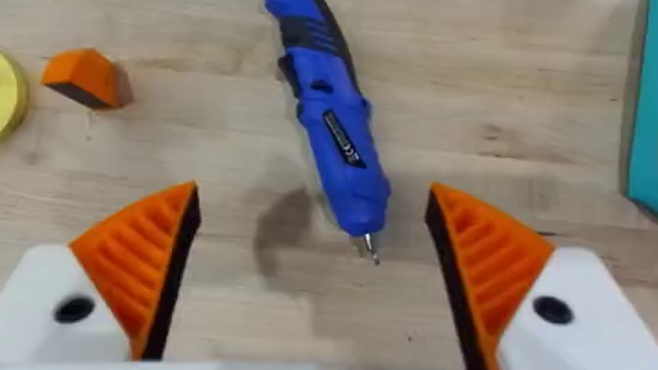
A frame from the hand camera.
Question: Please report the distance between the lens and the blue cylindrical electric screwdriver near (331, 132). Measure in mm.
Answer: 371 mm.

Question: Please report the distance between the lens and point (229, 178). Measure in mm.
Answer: 408 mm.

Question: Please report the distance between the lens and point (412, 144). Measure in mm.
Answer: 416 mm.

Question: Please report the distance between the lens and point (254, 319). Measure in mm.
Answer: 402 mm.

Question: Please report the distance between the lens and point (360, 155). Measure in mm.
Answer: 370 mm.

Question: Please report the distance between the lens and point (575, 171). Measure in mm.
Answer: 420 mm.

